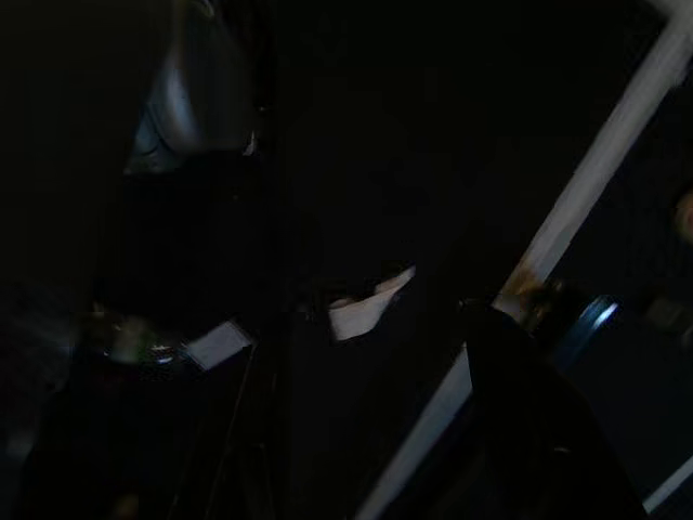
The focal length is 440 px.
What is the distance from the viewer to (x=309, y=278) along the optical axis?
1.840ft

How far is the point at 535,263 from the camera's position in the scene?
570 mm

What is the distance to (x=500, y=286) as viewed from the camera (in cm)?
57.5
